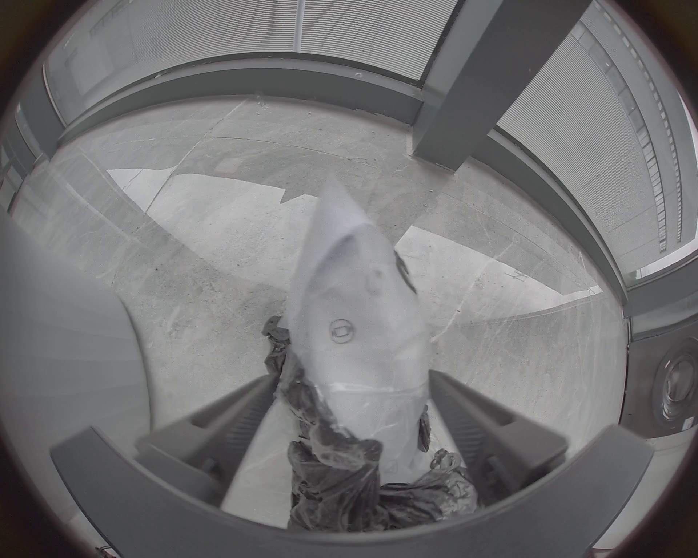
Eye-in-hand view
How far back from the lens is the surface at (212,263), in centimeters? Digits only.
13.4
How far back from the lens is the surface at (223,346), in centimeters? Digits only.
11.9
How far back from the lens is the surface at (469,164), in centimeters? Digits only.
25.0
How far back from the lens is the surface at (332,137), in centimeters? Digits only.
20.0
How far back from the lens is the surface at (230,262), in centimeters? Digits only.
13.8
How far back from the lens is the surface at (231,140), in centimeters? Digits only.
17.4
